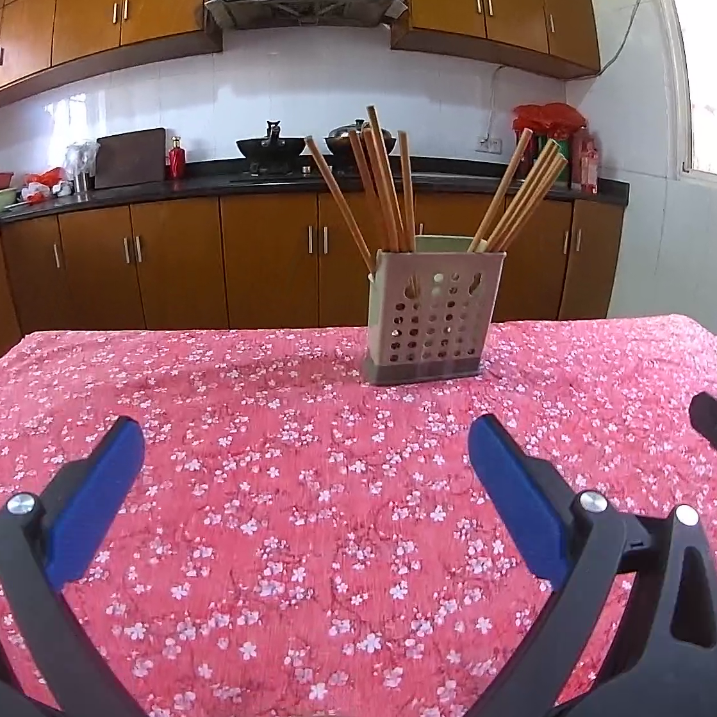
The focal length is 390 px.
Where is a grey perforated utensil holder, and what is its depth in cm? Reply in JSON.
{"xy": [432, 296], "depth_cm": 36.3}
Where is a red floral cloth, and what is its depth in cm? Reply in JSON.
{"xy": [308, 548], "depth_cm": 21.7}
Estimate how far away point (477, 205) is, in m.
1.458
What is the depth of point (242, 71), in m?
1.735
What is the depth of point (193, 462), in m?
0.288
